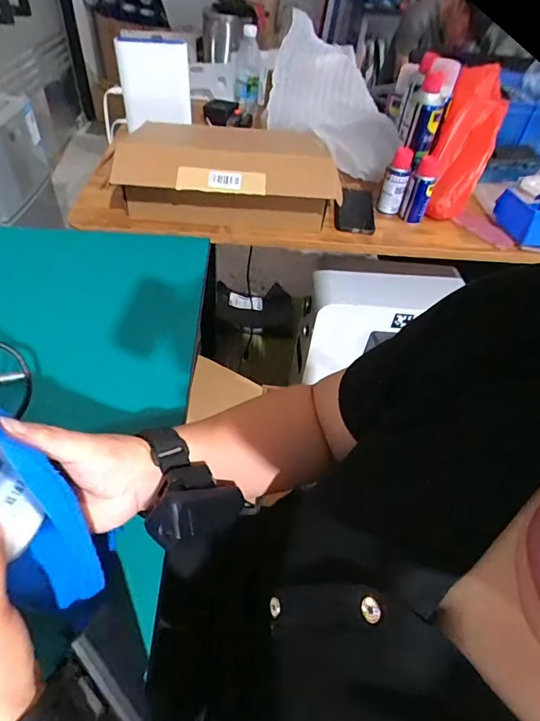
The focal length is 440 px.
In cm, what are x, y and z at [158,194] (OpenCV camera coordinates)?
(-19.0, -28.4, 74.8)

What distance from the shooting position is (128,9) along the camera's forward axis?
6.311 feet

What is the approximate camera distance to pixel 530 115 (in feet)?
3.387

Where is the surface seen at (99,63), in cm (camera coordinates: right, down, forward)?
(-85.2, -148.5, 218.4)

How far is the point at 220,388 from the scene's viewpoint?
1074mm

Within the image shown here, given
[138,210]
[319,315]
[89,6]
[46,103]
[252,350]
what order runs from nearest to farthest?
1. [138,210]
2. [319,315]
3. [252,350]
4. [89,6]
5. [46,103]

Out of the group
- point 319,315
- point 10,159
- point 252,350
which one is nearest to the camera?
point 319,315

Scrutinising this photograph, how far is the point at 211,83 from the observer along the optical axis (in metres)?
1.737

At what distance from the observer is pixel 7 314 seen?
0.557 m

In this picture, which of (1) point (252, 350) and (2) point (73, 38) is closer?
(1) point (252, 350)

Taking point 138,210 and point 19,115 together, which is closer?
point 138,210

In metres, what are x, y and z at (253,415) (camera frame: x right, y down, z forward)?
(-0.015, 0.049, 0.388)

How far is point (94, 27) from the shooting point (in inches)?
81.00

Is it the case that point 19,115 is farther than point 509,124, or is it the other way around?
point 19,115

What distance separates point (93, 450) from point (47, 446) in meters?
0.031

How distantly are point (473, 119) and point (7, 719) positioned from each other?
1024 millimetres

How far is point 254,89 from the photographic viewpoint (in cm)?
101.9

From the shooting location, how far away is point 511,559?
0.205 meters

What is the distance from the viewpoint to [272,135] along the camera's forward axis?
82.6 centimetres

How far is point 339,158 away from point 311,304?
1.187ft

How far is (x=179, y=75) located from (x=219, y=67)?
89.3cm

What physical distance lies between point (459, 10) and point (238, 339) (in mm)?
2055

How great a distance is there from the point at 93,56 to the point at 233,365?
1784 millimetres
